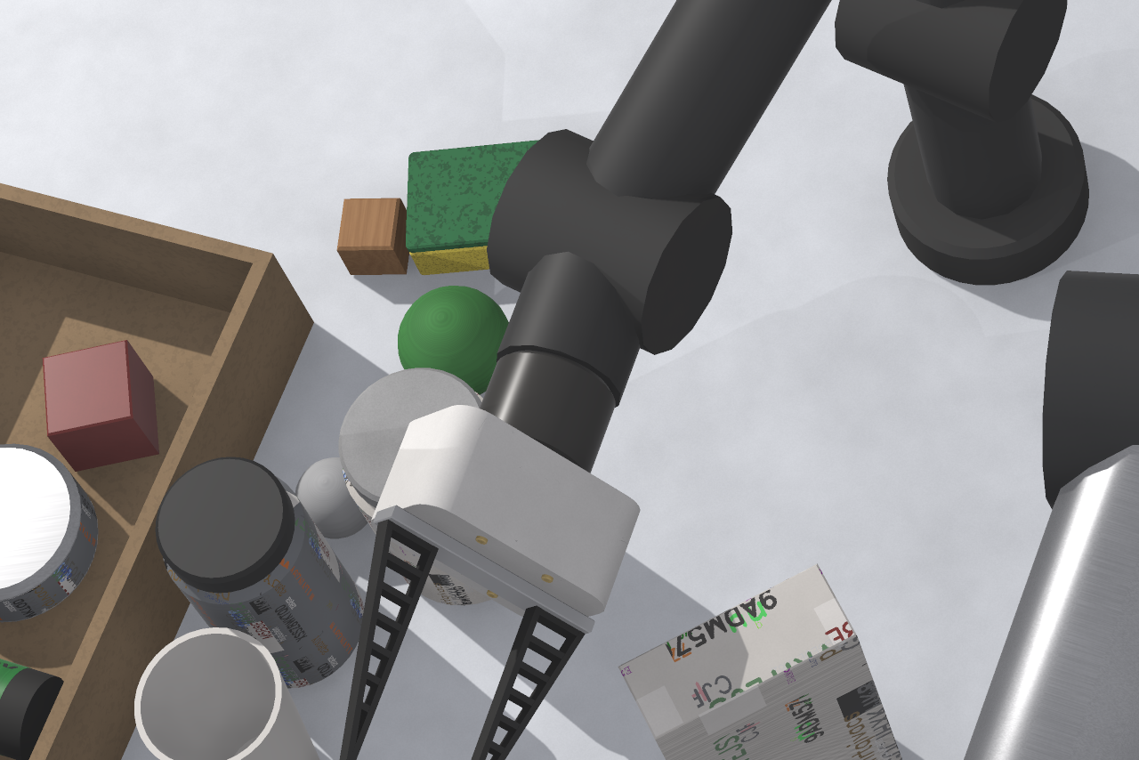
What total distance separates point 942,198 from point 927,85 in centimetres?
13.4

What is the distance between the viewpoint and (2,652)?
1782 mm

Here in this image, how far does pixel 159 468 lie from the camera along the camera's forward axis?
1.809 metres

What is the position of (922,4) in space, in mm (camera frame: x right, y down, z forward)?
(156, -166, 1594)

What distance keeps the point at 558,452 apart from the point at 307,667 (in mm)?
279

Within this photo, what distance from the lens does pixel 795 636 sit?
1.489 m

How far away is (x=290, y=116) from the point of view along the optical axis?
189.0 cm

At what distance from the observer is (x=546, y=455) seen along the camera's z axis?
1.484 m

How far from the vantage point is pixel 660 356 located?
1781mm

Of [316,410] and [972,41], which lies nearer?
[972,41]

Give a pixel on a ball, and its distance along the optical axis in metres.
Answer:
(453, 334), 1.748 metres

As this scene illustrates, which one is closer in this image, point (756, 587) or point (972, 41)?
point (972, 41)

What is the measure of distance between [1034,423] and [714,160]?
279mm

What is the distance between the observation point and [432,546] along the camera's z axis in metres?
1.475

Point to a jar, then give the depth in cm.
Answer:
(260,566), 162.9 cm

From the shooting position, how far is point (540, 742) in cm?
170.4

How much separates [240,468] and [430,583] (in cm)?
12.2

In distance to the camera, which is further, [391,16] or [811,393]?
[391,16]

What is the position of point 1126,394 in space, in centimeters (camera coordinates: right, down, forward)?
(17.7, 0.5, 114.8)
